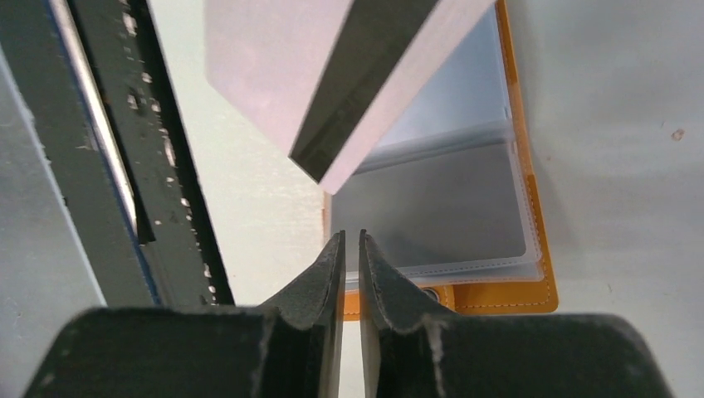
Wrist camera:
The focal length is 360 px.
From the camera's point of view, is the holder located at (531, 249) or the point at (178, 292) farther away?
Answer: The point at (178, 292).
What's the length of the vector from the card located at (266, 75) to the point at (75, 204)?
Answer: About 0.270 m.
What's the distance to the point at (75, 204) from the camera position?
Answer: About 0.273 m.
Which is nearer to us in this shot, the point at (543, 249) or the card located at (266, 75)?
Answer: The card located at (266, 75).
